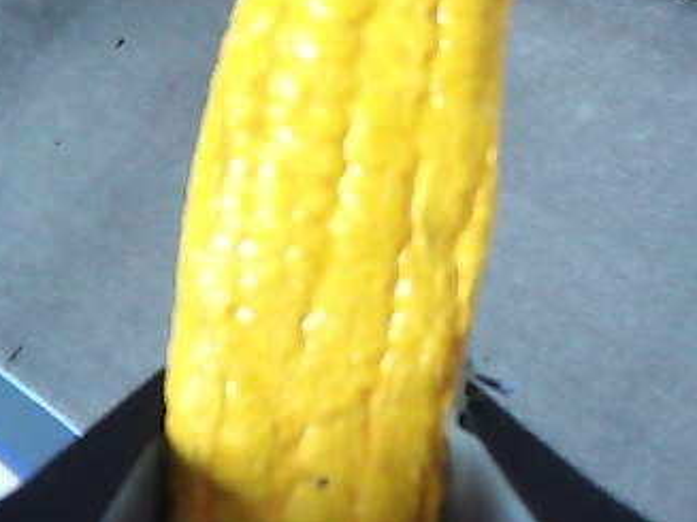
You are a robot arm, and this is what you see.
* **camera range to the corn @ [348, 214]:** 10.3 centimeters
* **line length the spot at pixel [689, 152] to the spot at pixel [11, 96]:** 31.8 centimeters
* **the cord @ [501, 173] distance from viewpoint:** Not in this picture
